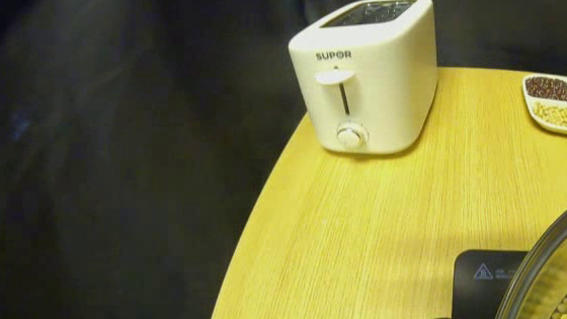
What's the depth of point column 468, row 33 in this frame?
Its depth is about 44.1 cm.
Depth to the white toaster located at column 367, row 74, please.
Roughly 28.4 cm from the viewpoint.
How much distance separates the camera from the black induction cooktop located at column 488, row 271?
The camera is 17.2 cm from the black induction cooktop located at column 488, row 271.
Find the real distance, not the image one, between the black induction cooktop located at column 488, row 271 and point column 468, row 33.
That's roughly 45.3 cm.
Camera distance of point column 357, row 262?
The camera is 27.1 cm from point column 357, row 262.
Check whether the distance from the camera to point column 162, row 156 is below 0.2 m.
No.
